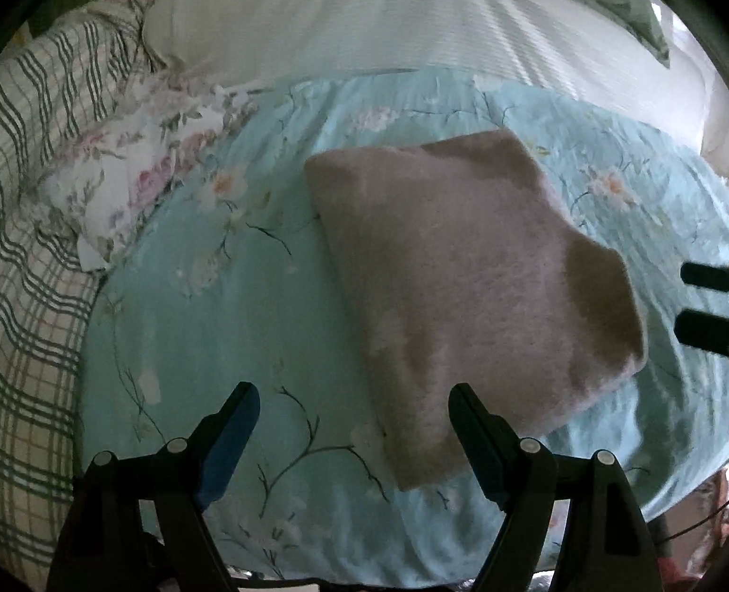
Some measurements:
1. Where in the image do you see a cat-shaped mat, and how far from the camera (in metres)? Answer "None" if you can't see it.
None
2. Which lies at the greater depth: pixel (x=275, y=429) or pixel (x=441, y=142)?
Pixel (x=441, y=142).
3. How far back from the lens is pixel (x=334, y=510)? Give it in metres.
Approximately 0.164 meters.
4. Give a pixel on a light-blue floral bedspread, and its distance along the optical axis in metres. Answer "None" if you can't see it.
(x=217, y=321), 0.257 meters
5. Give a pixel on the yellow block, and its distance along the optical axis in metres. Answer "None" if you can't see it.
None
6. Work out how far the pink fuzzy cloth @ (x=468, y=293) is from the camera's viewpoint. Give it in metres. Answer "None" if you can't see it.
Approximately 0.195 meters.
